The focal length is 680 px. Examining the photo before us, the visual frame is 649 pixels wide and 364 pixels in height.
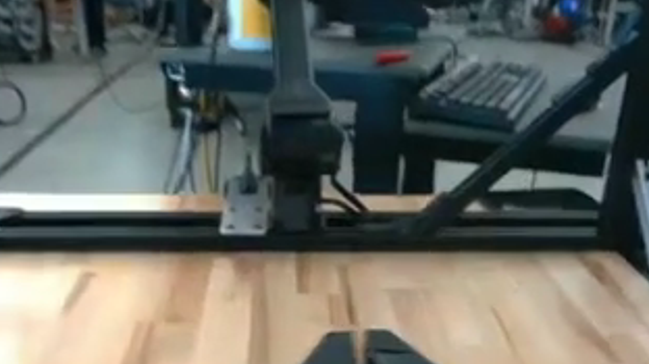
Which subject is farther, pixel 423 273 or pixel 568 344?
pixel 423 273

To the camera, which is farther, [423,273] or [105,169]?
[105,169]

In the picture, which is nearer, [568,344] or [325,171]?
[568,344]

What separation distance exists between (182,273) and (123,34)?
5233mm

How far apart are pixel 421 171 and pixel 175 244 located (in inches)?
18.11

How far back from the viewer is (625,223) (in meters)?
0.76

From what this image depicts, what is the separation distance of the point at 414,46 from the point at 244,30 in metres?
0.31

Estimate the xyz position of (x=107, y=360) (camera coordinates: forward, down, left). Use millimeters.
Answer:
(528, 145, 176)

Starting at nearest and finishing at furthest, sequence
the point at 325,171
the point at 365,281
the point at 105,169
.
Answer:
the point at 365,281, the point at 325,171, the point at 105,169

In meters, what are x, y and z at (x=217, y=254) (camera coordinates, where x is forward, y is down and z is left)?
(0.722, 0.079, 0.117)

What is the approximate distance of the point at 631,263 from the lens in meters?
0.74

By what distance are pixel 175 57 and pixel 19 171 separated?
272.0 cm

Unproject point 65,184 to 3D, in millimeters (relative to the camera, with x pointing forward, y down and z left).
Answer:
(3304, 13, 1289)

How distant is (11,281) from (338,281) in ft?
1.06

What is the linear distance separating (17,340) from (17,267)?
145mm

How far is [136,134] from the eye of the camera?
13.638 feet

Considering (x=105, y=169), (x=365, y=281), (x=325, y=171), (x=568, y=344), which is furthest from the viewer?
(x=105, y=169)

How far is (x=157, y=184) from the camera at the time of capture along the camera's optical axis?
3.42 m

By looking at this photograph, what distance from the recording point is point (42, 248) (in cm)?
71.6

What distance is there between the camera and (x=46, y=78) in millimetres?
5206

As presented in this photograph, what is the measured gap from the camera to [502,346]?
0.57 meters

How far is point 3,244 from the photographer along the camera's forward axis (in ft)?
2.34

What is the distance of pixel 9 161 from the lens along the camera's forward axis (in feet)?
11.95
